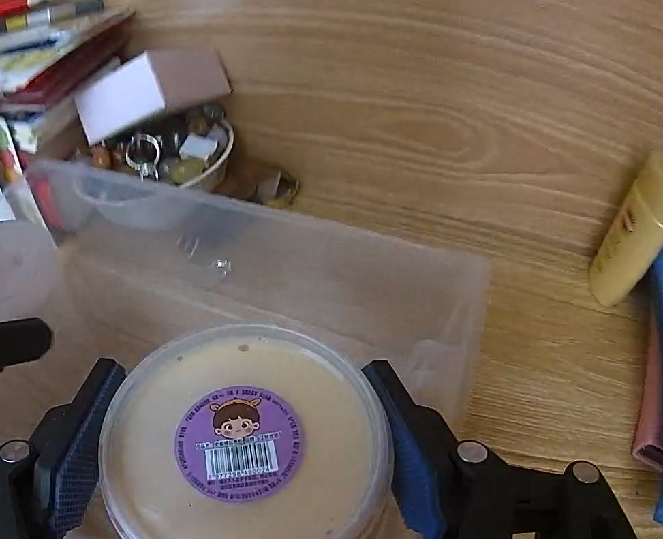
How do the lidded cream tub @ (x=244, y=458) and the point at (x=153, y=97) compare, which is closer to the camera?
The lidded cream tub @ (x=244, y=458).
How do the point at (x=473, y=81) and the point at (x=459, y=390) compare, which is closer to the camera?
The point at (x=459, y=390).
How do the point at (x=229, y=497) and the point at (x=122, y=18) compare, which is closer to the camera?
The point at (x=229, y=497).
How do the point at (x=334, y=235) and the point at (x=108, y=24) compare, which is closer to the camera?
The point at (x=334, y=235).
